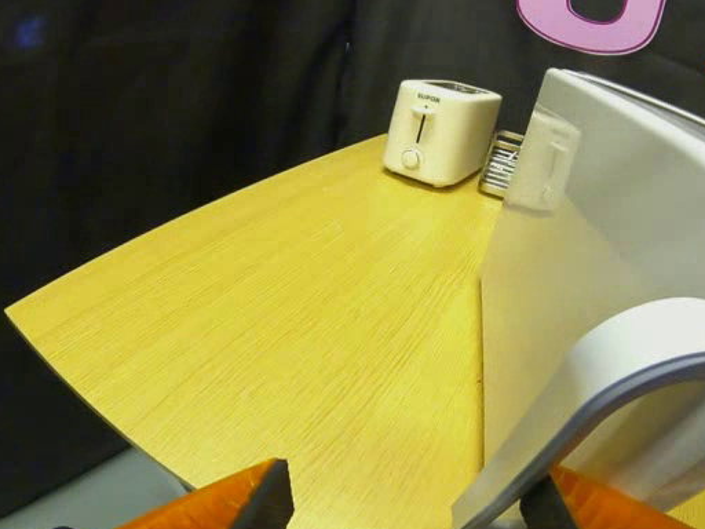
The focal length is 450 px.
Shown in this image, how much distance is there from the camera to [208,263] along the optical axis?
0.405m

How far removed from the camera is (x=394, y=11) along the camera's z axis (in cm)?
74.9

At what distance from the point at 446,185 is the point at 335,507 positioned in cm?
52.0

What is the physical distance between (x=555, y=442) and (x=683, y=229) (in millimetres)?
81

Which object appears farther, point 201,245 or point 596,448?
point 201,245

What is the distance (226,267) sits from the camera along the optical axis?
403 mm

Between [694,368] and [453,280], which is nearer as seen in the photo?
[694,368]

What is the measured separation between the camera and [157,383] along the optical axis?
0.277 m

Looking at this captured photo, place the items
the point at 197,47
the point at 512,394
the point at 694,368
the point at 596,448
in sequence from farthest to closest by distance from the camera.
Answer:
the point at 197,47 > the point at 512,394 > the point at 596,448 > the point at 694,368

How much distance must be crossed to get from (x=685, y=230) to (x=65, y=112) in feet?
2.023

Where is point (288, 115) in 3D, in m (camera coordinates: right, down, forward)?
(-0.136, -0.343, 0.843)

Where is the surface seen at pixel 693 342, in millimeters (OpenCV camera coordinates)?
(75, 19, 74)

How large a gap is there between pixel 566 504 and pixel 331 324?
271 mm

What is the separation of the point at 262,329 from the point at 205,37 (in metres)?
0.533

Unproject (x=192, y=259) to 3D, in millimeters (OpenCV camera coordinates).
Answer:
(-156, -6, 407)

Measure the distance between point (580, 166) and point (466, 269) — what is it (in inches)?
10.30

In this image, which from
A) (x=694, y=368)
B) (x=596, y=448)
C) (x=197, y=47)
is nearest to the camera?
(x=694, y=368)

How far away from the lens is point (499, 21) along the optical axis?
2.224 feet

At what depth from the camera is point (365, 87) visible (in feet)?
2.785

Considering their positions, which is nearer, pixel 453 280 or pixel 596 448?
pixel 596 448

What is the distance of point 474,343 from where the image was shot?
13.76 inches

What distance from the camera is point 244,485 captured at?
11.8 cm

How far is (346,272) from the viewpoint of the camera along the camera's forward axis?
42.1cm
